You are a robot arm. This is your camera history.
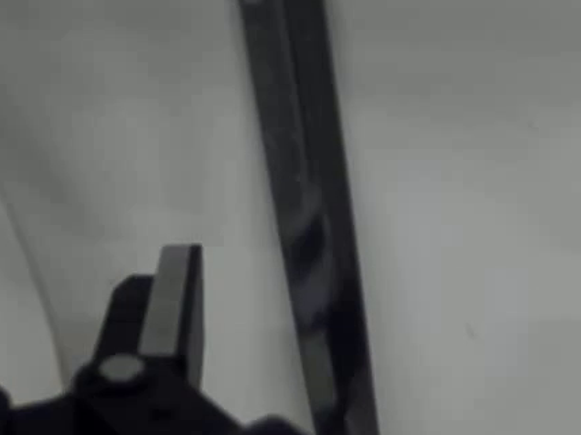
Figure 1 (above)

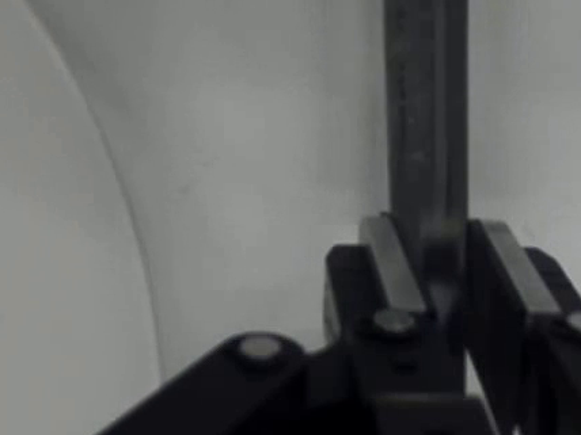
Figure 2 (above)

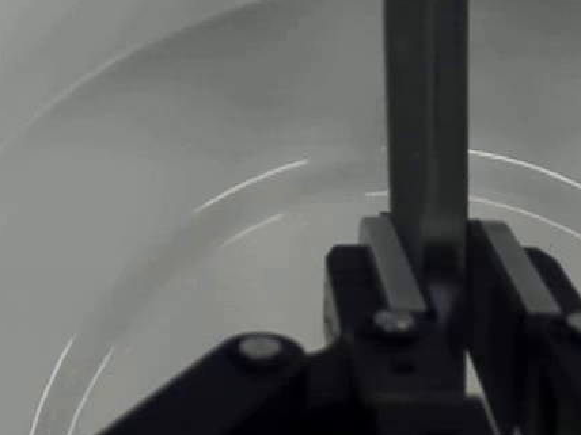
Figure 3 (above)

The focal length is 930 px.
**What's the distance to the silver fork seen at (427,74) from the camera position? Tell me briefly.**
Looks like 16.4 cm.

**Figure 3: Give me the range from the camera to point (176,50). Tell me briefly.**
20.1 cm, roughly.

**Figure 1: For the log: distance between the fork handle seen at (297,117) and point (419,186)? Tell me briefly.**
~2.6 cm

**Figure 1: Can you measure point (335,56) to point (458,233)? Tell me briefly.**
Straight line: 4.1 cm.

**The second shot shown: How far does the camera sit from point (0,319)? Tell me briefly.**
Roughly 17.3 cm.

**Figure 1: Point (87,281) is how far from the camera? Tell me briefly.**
17.6 cm, roughly.

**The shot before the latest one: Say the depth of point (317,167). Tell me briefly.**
Roughly 18.4 cm from the viewpoint.

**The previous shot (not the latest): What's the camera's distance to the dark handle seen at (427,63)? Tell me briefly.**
Approximately 16.5 cm.

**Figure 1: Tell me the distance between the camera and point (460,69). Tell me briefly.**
Depth: 17.4 cm.

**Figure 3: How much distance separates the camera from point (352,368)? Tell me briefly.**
11.9 cm or so.

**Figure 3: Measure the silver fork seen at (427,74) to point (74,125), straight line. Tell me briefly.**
8.1 cm or so.

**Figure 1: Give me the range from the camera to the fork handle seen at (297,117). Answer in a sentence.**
It's about 17.1 cm away.

